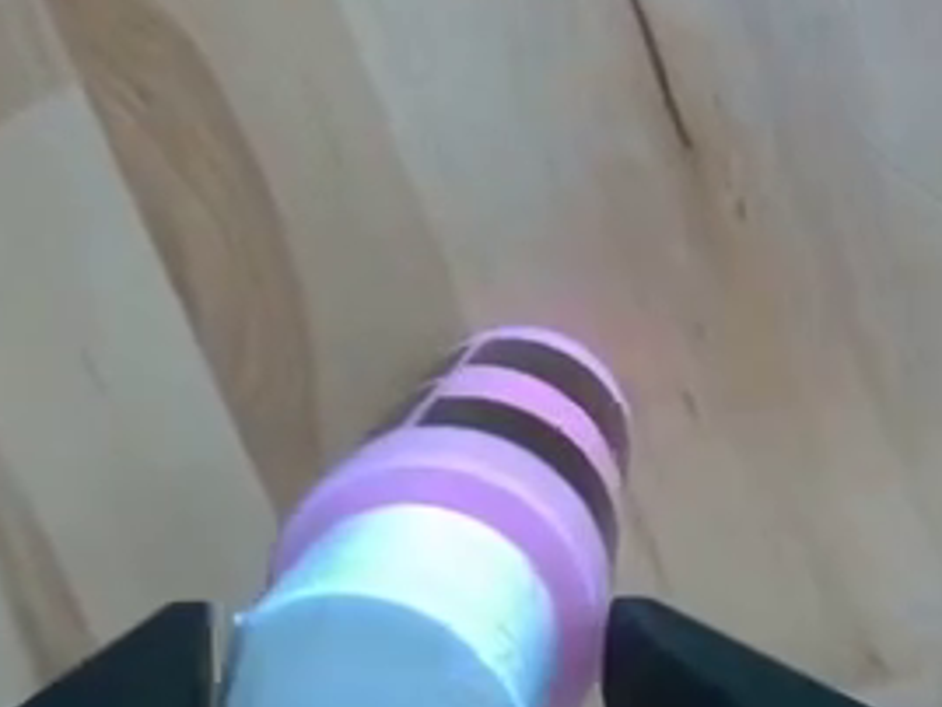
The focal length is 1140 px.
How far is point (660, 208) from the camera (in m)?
0.163
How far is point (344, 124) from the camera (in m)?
0.172
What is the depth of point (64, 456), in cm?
20.3
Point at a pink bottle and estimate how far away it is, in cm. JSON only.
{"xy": [421, 635], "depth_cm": 8.5}
